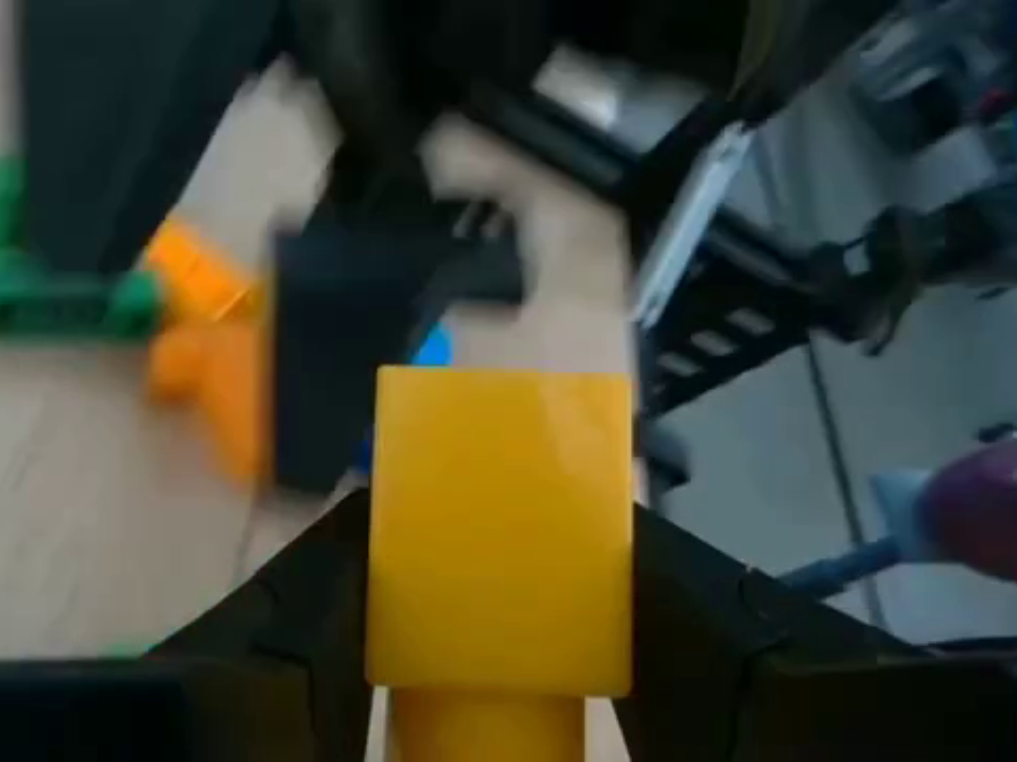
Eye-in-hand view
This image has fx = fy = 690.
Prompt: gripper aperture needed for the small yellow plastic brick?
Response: Approx. 1.2 in.

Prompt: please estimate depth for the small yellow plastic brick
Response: Approx. 3.2 in.

